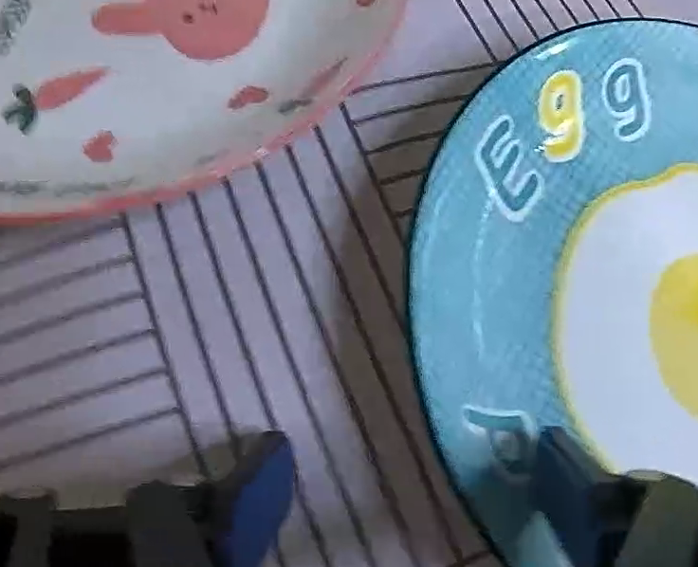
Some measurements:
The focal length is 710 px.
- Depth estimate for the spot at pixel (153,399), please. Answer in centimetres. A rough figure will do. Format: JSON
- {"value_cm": 17}
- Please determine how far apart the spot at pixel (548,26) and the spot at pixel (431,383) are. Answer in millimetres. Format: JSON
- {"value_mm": 154}
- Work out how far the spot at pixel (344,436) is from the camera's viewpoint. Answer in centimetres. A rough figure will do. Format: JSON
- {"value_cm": 18}
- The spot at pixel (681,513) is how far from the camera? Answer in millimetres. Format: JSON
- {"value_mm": 90}
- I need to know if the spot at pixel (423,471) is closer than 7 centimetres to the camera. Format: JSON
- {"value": false}
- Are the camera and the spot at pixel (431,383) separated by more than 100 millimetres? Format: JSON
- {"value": true}
